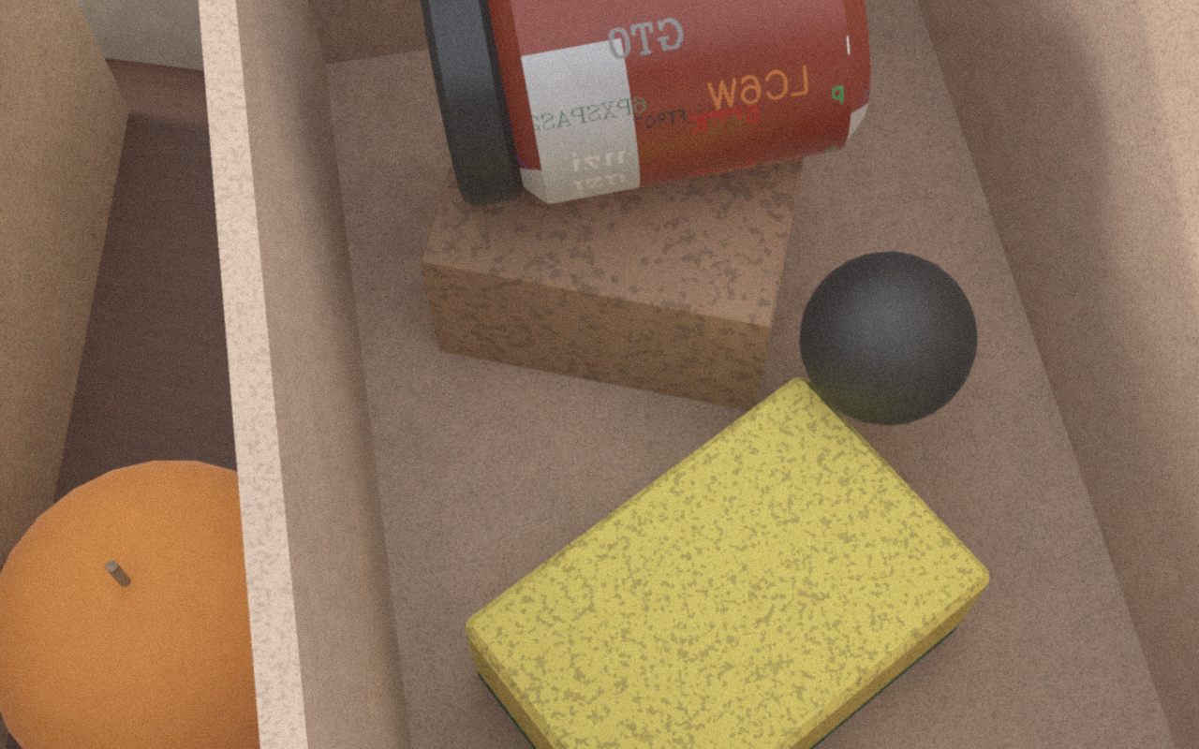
Input: Distance of the sponge at pixel [732, 596] relative to the ball at pixel [888, 338] (millimetres)?
Output: 70 millimetres
Input: Distance of pixel [940, 426] relative to pixel [7, 741] (millimetres)?
Output: 257 millimetres
Input: Distance of pixel [1164, 250] relative to pixel [229, 516] (millimetres)?
Output: 217 millimetres
Input: Distance of pixel [649, 726] relative to pixel [2, 738] (millimetres)?
Output: 166 millimetres
